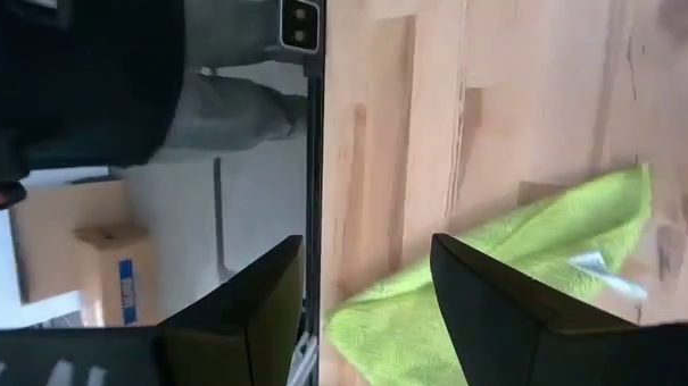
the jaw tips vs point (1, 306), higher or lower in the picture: higher
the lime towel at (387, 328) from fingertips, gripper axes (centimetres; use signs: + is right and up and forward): 4, -18, 18
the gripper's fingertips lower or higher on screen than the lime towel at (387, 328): higher
